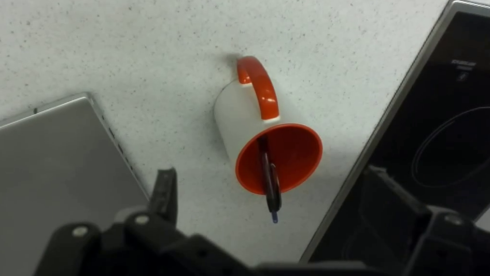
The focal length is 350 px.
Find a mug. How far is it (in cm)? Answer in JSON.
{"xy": [253, 114], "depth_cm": 32.0}
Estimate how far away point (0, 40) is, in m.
0.316
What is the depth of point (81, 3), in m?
0.309
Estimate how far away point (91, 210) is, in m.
0.432
